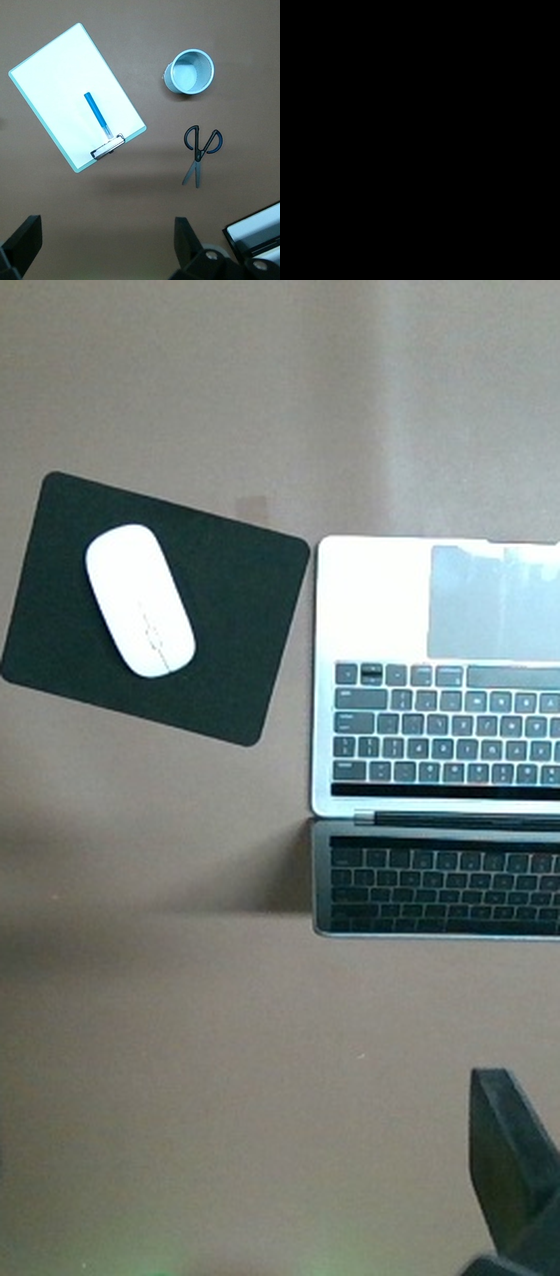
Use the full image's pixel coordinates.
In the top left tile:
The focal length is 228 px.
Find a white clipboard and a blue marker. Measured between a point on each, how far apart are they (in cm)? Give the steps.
White clipboard: at (62, 75), depth: about 56.4 cm
Blue marker: at (96, 114), depth: about 55.9 cm
Gap in the image plane: about 13.1 cm
Depth gap = 56.4 - 55.9 = 0.5 cm
Total distance = sqrt(gap in the image plane^2 + depth gap^2) = sqrt(13.1^2 + 0.5^2) = 13.1 cm
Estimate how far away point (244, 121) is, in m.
0.57
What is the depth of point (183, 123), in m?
0.58
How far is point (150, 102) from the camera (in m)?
0.57
